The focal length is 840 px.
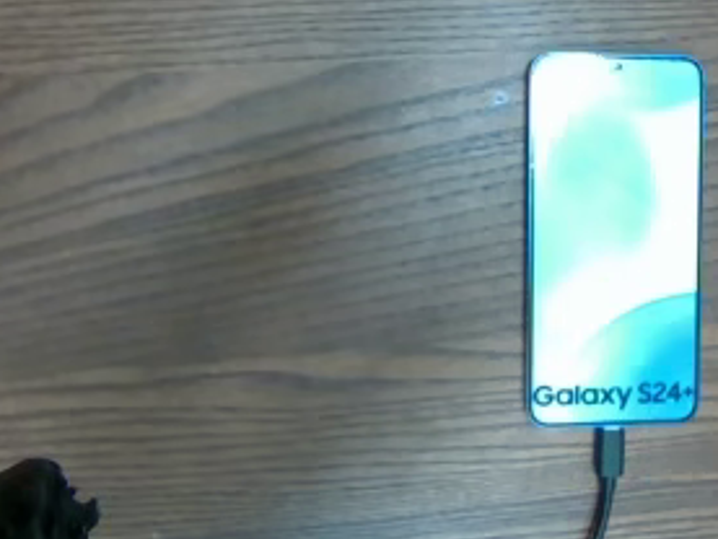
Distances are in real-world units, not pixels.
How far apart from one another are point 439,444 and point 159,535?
12.1 cm

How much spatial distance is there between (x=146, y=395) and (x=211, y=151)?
0.340 feet

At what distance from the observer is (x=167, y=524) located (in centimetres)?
37.3

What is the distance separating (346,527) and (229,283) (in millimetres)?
115

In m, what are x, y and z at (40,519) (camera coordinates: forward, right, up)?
(0.097, -0.033, -0.026)

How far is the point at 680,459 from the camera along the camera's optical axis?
0.365 meters

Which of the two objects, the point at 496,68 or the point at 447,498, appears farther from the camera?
the point at 447,498

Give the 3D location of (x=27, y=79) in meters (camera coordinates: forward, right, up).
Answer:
(0.353, -0.130, 0.077)

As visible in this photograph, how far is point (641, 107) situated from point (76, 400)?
262 millimetres

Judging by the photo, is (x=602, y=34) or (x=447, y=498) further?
(x=447, y=498)

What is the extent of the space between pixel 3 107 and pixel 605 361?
0.872ft

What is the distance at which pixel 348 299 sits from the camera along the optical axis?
36.0 cm

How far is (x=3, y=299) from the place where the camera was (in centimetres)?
36.3

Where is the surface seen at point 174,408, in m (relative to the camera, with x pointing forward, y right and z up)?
(0.367, -0.074, -0.056)

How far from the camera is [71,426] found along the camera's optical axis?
14.51 inches

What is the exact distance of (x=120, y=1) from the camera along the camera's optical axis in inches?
13.72

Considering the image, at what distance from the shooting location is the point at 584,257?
1.140ft

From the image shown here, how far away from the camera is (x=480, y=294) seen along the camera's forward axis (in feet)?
1.175

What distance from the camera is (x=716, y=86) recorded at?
345mm

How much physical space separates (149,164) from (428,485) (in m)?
0.178

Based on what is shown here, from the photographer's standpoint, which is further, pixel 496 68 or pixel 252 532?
pixel 252 532
